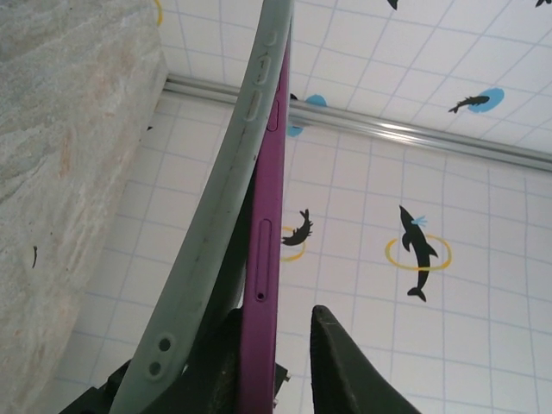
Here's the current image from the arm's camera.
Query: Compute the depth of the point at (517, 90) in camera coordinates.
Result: Maybe 59.5 cm.
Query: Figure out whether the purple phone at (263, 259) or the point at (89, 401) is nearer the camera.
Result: Going with the purple phone at (263, 259).
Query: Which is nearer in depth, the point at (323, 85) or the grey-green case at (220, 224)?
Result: The grey-green case at (220, 224), I think.
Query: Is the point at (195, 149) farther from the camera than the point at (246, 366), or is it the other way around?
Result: The point at (195, 149) sits farther back.
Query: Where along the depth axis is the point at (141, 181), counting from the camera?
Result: Roughly 65.5 cm.
